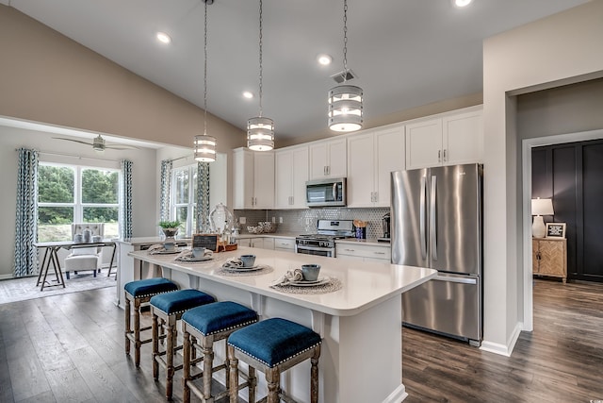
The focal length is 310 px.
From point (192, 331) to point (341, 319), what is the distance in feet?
3.09

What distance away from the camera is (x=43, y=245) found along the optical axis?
5.32 m

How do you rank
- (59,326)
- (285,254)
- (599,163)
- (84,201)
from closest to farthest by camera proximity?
(285,254) < (59,326) < (599,163) < (84,201)

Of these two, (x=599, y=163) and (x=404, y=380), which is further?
(x=599, y=163)

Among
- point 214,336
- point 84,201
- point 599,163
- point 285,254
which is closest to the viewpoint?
point 214,336

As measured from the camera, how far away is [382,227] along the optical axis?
174 inches

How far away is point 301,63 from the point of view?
370 centimetres

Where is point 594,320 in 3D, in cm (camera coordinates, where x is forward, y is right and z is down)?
(370, 351, 142)

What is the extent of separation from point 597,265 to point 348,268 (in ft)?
19.6

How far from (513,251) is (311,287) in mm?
2468

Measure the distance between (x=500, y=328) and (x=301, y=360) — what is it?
2.29 m

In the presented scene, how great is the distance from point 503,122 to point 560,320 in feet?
8.61

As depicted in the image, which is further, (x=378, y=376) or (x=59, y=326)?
(x=59, y=326)

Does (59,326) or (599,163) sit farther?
(599,163)

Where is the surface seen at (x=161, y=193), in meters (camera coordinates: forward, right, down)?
(7.91, -3.58, -0.19)

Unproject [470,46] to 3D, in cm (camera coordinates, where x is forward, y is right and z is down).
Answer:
(306, 167, -153)

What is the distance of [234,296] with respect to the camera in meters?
2.34

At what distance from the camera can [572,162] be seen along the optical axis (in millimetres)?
5738

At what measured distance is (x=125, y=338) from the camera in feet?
9.66

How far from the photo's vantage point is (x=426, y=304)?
3.28m

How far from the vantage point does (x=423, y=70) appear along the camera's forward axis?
3.49 meters

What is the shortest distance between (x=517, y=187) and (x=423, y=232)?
123 cm

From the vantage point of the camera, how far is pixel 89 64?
13.1 ft
